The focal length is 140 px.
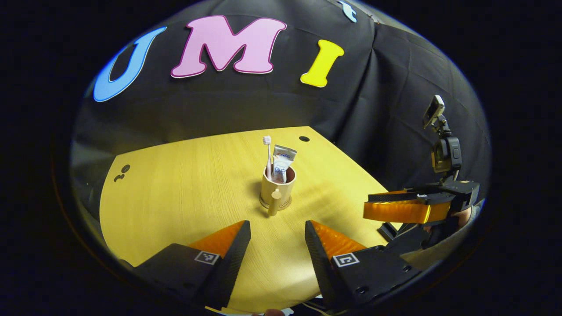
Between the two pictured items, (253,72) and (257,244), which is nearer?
(257,244)

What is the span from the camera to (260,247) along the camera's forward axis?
0.256 meters

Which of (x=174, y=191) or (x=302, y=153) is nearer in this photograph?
(x=174, y=191)

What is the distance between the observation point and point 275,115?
2.022ft

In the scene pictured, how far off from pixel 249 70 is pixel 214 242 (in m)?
0.523

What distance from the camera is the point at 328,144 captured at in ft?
2.170

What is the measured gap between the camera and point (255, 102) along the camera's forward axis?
515mm

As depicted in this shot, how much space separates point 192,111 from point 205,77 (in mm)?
158

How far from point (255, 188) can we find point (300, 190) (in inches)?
5.34

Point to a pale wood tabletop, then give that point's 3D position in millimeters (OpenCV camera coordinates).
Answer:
[184,184], at (-286, 75, 347)

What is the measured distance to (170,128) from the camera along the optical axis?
42.2 cm

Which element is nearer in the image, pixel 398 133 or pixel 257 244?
pixel 257 244

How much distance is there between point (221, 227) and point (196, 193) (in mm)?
133

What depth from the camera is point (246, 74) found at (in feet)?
1.286

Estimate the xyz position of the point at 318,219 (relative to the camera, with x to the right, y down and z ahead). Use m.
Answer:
(0.100, 0.171, 0.333)

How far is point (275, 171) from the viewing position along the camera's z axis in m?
0.311

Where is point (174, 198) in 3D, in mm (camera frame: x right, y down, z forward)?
(-295, 116, 302)

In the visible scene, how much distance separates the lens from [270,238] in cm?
27.8
